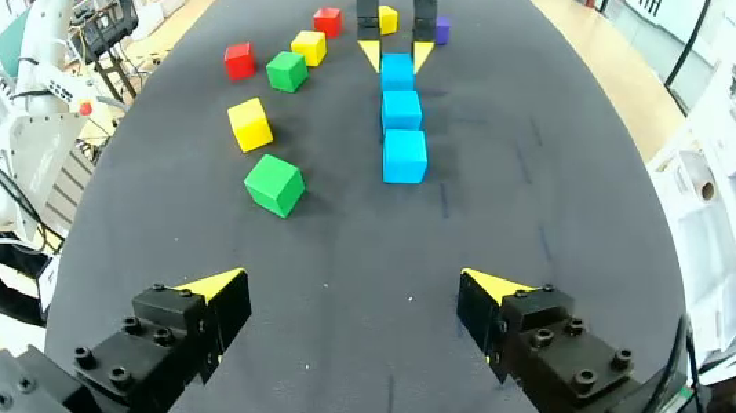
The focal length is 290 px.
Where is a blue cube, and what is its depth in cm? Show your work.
Pixel: (403, 146)
Edge pixels: (405, 131), (405, 183)
Apparent span = 183 - 131 = 52 px
True span: about 4.0 cm
Depth = focal length * true span / apparent span = 290 * 4.0 / 52 = 22.3 cm
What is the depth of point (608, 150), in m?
0.25
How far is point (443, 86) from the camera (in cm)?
29.8
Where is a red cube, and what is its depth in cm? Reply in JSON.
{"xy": [325, 19], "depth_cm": 33.3}
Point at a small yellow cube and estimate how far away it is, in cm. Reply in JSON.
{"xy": [247, 116], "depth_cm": 23.0}
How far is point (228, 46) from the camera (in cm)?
35.7
